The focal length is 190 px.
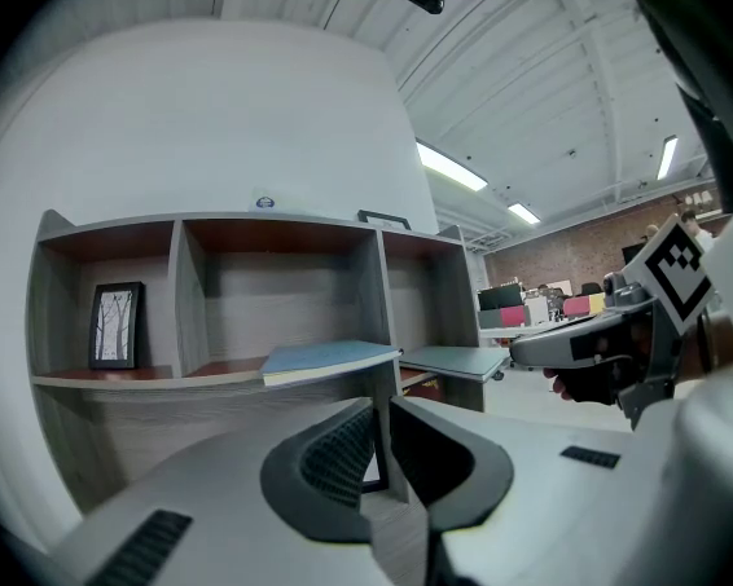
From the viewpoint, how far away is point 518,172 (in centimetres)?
212.2

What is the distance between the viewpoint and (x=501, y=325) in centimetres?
212.5

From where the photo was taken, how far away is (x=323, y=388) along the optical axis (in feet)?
1.207

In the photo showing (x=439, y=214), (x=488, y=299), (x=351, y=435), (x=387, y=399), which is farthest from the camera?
(x=439, y=214)

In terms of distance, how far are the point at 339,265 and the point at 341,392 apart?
276mm

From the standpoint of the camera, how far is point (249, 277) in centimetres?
34.6

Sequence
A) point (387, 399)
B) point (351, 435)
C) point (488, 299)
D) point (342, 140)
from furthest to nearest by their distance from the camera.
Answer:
1. point (488, 299)
2. point (342, 140)
3. point (387, 399)
4. point (351, 435)

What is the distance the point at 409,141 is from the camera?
0.659 m

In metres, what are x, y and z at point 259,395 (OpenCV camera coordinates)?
(-0.200, 0.188, 0.314)

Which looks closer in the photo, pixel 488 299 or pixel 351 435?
pixel 351 435

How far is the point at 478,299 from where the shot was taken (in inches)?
98.40

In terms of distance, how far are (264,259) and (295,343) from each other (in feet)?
0.582

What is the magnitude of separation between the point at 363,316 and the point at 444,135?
7.483ft

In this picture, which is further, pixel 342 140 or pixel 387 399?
pixel 342 140

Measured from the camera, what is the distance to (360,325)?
411mm

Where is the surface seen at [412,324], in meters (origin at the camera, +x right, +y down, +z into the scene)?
(0.121, 0.083, 0.503)

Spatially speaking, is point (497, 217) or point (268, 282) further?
point (497, 217)

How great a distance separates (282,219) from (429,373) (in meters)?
0.358

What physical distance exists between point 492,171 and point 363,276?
3032 millimetres

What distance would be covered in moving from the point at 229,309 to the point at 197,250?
0.119 m

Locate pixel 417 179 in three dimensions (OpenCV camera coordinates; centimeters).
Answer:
(17.9, -40.9, 62.5)

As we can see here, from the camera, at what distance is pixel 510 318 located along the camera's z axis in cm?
202.8

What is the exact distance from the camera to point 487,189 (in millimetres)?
2598
